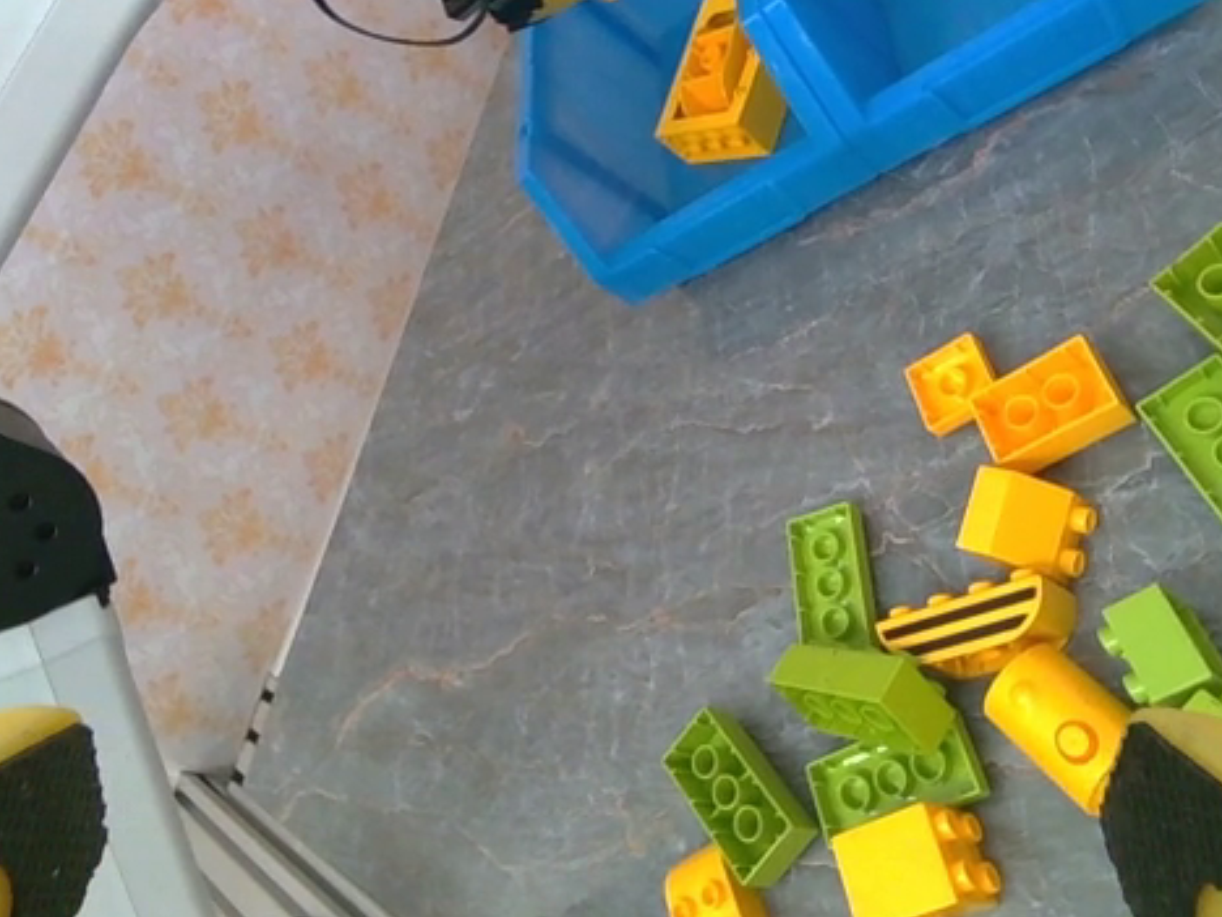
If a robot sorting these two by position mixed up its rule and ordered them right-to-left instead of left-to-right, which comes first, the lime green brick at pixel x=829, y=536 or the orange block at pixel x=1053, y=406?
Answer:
the orange block
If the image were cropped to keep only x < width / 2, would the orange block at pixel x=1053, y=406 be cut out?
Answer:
yes
